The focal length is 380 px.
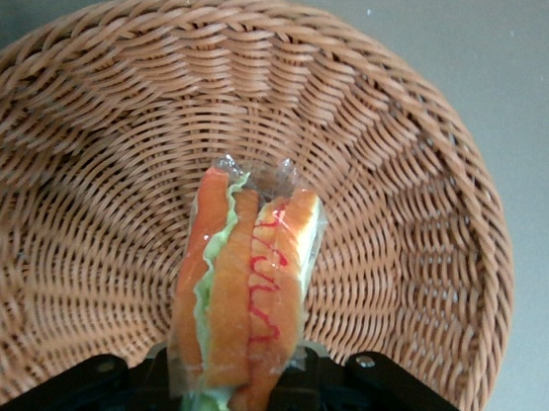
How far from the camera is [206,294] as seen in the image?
4.31 inches

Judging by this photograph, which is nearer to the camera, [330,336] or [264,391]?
[264,391]

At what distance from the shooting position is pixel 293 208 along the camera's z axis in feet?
0.451

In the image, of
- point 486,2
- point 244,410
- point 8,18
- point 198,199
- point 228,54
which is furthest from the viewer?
point 486,2

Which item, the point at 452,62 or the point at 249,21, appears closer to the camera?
the point at 249,21

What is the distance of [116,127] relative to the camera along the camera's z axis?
0.198 meters

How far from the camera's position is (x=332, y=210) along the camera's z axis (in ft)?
0.694

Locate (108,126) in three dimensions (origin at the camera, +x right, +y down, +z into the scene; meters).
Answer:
(-0.087, -0.041, 0.199)

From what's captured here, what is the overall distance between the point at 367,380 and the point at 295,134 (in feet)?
0.447

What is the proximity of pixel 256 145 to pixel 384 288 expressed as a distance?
0.363 feet

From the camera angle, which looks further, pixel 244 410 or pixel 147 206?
pixel 147 206

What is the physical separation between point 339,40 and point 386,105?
0.037 meters

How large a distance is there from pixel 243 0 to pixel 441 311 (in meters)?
0.184

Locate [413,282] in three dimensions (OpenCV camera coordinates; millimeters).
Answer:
(81, 44, 222)

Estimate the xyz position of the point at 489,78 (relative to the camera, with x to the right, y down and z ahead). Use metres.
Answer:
(0.129, -0.076, 0.229)

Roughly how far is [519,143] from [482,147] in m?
0.025

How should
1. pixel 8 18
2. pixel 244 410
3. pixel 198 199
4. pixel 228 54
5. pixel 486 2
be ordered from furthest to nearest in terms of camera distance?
pixel 486 2 → pixel 8 18 → pixel 228 54 → pixel 198 199 → pixel 244 410

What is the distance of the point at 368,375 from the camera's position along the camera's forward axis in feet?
0.346

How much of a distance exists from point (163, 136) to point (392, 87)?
0.380 ft

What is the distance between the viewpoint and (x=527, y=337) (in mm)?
261

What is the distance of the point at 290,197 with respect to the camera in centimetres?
14.7

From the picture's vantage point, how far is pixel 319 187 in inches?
8.26

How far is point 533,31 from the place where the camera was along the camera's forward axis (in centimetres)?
22.7
